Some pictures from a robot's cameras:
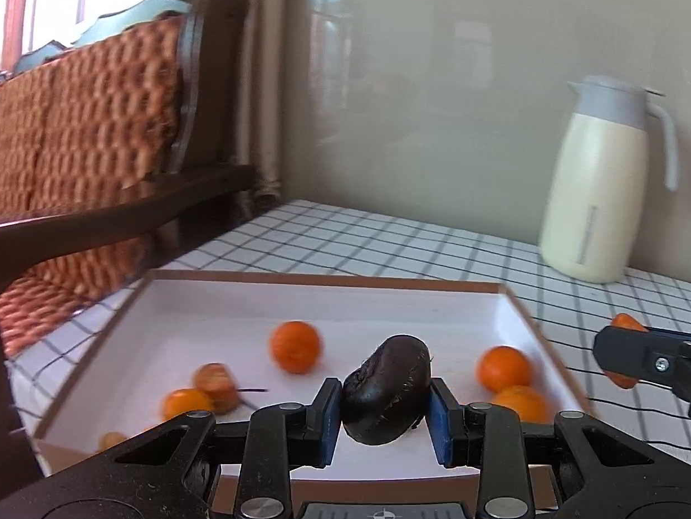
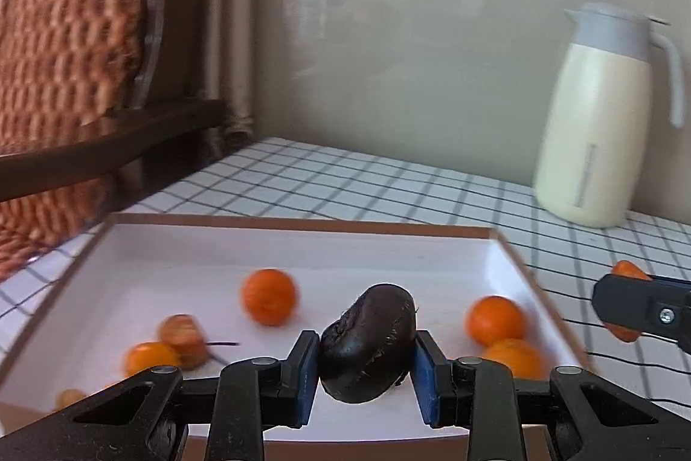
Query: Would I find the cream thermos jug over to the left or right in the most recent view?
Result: right
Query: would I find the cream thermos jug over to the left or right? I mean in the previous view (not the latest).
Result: right
